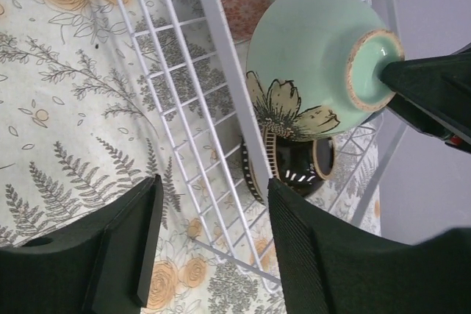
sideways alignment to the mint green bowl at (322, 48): right 6.7 cm
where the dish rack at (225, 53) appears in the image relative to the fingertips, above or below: above
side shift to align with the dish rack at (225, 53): right 0.6 cm
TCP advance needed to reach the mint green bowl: 8.6 cm
